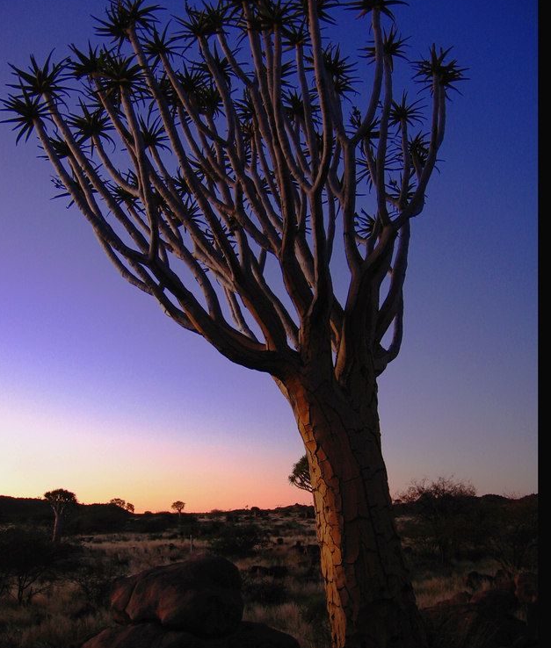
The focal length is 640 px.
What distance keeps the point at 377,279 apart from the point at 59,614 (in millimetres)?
8824

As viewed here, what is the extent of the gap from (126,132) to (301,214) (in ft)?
6.98

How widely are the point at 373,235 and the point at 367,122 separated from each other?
112cm

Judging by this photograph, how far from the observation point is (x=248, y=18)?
6.20 metres

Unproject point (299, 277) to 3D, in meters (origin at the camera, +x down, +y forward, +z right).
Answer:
(-0.45, 6.09, 0.23)

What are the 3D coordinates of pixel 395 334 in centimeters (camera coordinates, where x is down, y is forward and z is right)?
(12, 735, 138)

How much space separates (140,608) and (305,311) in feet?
10.3

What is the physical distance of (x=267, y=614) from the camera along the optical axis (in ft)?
34.1

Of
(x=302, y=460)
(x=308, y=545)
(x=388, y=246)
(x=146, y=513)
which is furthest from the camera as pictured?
(x=146, y=513)

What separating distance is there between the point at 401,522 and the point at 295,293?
23226mm

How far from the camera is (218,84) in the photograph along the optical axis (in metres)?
6.56

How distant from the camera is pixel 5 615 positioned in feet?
36.6

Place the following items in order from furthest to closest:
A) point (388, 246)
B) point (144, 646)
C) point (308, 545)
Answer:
point (308, 545) > point (388, 246) > point (144, 646)

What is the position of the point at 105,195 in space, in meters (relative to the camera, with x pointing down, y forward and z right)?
(-1.26, 6.30, -1.67)

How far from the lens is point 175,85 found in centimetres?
636

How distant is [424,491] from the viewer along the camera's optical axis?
2090 centimetres

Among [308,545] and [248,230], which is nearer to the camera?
[248,230]

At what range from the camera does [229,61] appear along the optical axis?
6948 mm

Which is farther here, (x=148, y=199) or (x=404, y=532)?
(x=404, y=532)

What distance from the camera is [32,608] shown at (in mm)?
12036

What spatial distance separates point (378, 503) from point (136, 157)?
4040mm

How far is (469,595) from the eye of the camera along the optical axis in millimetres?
9052

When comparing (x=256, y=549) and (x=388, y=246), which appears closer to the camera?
(x=388, y=246)
